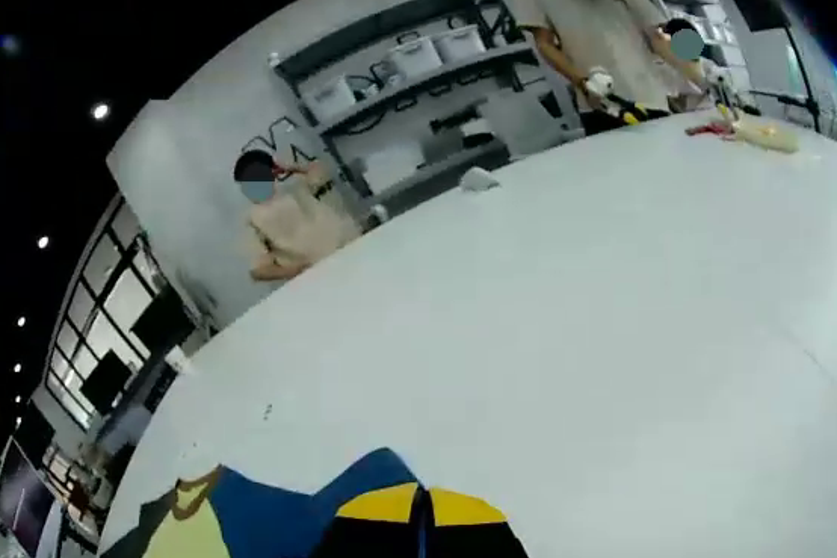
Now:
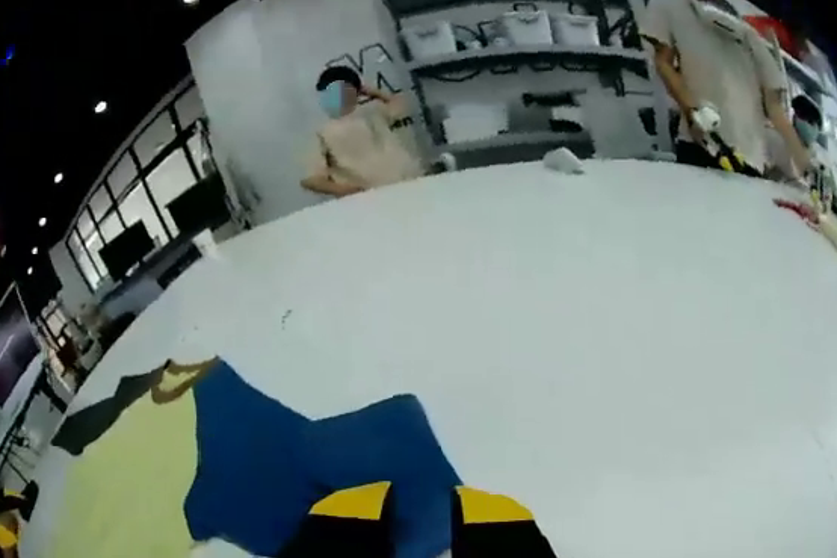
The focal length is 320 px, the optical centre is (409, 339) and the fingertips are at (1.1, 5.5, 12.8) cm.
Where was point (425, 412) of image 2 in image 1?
[401, 457]
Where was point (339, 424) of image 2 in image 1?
[332, 489]
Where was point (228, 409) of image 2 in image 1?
[243, 508]
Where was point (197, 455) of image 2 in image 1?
out of view
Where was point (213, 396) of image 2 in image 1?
[227, 502]
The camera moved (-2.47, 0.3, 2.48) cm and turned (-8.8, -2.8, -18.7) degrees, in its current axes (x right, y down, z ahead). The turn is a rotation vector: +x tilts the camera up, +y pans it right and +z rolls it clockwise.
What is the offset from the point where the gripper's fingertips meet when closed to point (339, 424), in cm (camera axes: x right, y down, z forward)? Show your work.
Same point in image 1: (332, 489)
Lens distortion: too large to triangulate
Depth by eye ≈ 21.4 cm
Right of the camera ≈ -4.9 cm
Down from the camera ≈ 5.9 cm
Offset = (right, down, depth) − fingertips = (-4.9, 5.9, 21.4) − (1.1, 5.5, 12.8) = (-6.0, 0.4, 8.6) cm
Would closing now pinch that exact spot? no
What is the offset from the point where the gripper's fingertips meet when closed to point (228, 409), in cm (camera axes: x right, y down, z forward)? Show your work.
Same point in image 1: (243, 508)
Lens distortion: too large to triangulate
Depth by eye ≈ 25.4 cm
Right of the camera ≈ -16.5 cm
Down from the camera ≈ 6.4 cm
Offset = (right, down, depth) − fingertips = (-16.5, 6.4, 25.4) − (1.1, 5.5, 12.8) = (-17.6, 0.9, 12.6) cm
Would closing now pinch that exact spot? no
